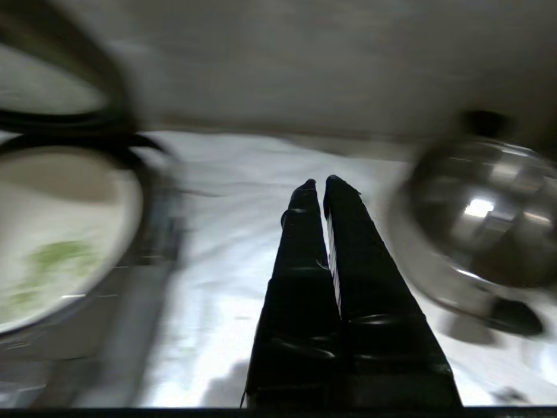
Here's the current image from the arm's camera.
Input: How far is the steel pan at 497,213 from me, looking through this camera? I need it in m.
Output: 0.556 metres
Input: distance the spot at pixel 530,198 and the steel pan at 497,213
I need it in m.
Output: 0.048 metres
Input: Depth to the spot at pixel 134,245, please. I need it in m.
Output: 0.387 metres
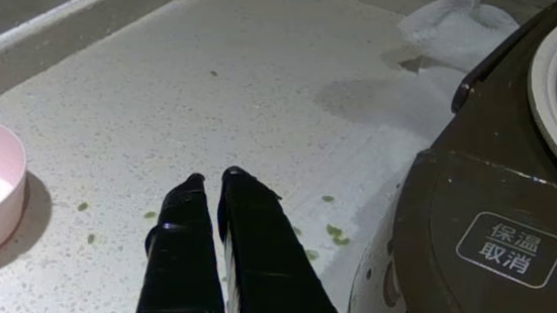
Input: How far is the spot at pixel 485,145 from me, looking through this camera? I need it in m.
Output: 0.267 metres
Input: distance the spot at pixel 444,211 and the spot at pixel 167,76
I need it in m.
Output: 0.439 metres
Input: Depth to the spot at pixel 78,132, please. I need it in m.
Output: 0.514 metres
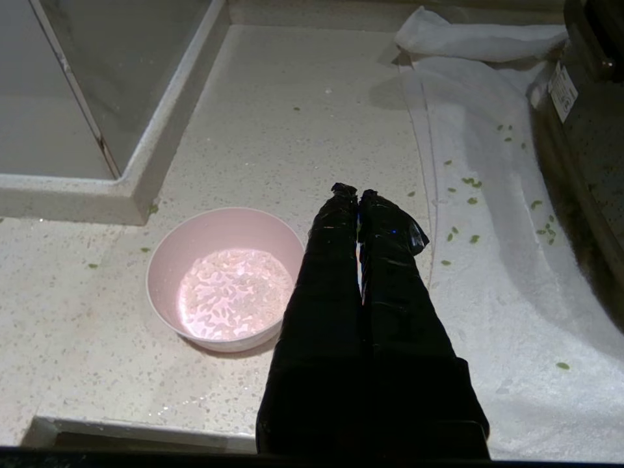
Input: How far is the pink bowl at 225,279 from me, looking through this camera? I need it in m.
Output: 0.360 metres
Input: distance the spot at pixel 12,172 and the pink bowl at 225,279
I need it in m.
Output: 0.217 metres
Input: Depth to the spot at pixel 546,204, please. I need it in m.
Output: 0.414 metres
